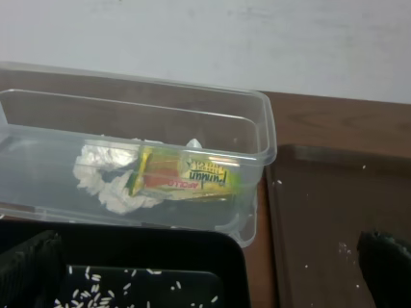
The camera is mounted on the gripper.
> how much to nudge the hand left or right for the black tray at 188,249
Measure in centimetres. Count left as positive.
1.8
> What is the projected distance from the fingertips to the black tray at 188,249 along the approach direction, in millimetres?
122
